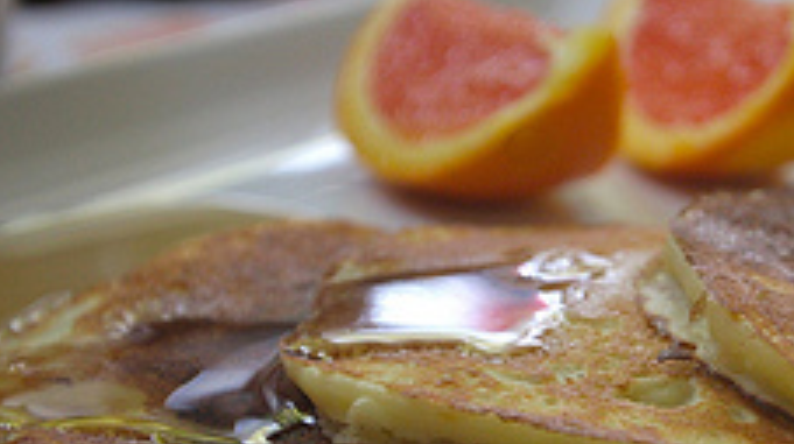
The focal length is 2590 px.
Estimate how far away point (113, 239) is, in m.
0.363
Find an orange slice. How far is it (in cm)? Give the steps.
Location: (477, 96)
Endpoints: (341, 71), (617, 120)
Span in the image = sqrt((617 - 341)**2 + (120 - 71)**2) = 280 px
Actual span ~ 4.3 cm
Distance from the camera = focal length * actual span / span in the image = 2590 * 4.3 / 280 = 39.8 cm
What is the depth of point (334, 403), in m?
0.301
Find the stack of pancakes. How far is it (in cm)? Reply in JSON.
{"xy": [690, 386], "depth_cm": 30.7}
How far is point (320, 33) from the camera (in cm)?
43.0
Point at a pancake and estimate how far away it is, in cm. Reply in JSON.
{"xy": [257, 438], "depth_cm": 30.2}
